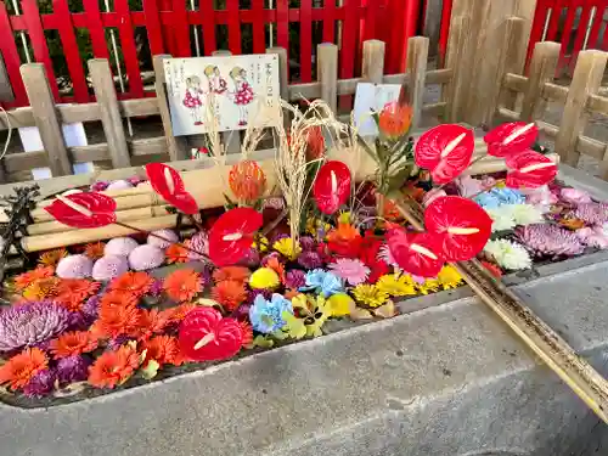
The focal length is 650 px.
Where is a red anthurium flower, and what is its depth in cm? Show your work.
Pixel: (83, 209)
Opposite edges: (44, 208), (114, 209)
Apparent size = sqrt((114 - 44)**2 + (209 - 208)**2) = 70 px
Physical size ~ 11.1 cm
Depth = focal length * physical size / apparent size = 650 * 11.1 / 70 = 103.1 cm
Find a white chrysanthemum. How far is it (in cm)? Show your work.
Pixel: (508, 254)
Opposite edges: (485, 245), (530, 264)
Apparent size = sqrt((530 - 485)**2 + (264 - 245)**2) = 49 px
Physical size ~ 8.8 cm
Depth = focal length * physical size / apparent size = 650 * 8.8 / 49 = 116.7 cm
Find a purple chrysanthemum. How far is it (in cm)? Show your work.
Pixel: (549, 240)
Opposite edges: (516, 232), (584, 248)
Apparent size = sqrt((584 - 516)**2 + (248 - 232)**2) = 70 px
Physical size ~ 13.1 cm
Depth = focal length * physical size / apparent size = 650 * 13.1 / 70 = 121.6 cm
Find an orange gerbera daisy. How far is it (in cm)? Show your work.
Pixel: (113, 367)
Opposite edges: (89, 382), (138, 354)
Apparent size = sqrt((138 - 89)**2 + (382 - 354)**2) = 56 px
Physical size ~ 8.2 cm
Depth = focal length * physical size / apparent size = 650 * 8.2 / 56 = 95.2 cm
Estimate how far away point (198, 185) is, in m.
1.25
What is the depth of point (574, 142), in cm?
171.8
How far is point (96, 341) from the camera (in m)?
0.99
